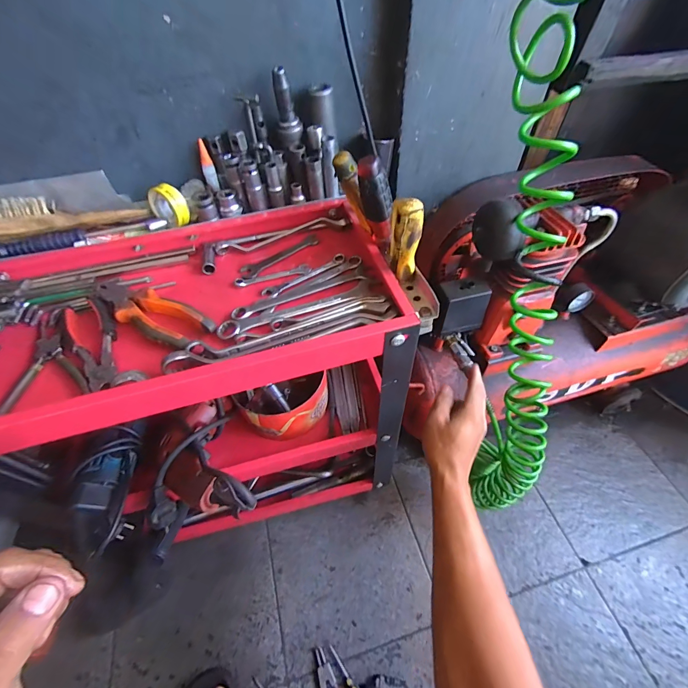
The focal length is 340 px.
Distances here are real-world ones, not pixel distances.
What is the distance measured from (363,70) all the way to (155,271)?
0.39m

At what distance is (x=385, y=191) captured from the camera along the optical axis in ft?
1.20

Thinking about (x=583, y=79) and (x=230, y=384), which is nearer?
(x=230, y=384)

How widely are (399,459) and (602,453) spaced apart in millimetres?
478

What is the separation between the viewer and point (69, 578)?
207mm

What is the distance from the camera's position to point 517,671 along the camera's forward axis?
11.30 inches

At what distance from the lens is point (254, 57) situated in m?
0.42

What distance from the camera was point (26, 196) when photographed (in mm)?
432

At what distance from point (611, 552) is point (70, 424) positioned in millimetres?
925

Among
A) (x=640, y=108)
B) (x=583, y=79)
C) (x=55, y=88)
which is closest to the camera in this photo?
(x=55, y=88)

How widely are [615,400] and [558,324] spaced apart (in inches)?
12.48

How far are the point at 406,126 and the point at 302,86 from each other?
0.15 metres

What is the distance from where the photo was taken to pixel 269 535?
2.329 ft

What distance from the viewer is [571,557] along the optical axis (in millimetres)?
670

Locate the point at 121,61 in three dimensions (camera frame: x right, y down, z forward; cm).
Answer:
(-25.6, -32.4, 38.9)

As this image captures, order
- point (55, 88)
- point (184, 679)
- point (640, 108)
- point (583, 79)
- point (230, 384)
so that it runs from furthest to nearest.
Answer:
point (640, 108)
point (184, 679)
point (583, 79)
point (55, 88)
point (230, 384)

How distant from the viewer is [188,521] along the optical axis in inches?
25.76

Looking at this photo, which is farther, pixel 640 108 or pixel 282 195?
pixel 640 108

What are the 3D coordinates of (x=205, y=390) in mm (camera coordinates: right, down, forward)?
(-132, 44, 321)

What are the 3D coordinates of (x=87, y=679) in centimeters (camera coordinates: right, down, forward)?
(-44.1, 57.9, 58.4)

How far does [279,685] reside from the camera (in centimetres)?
57.3

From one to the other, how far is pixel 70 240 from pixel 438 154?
535 mm

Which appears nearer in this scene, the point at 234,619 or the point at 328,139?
the point at 328,139
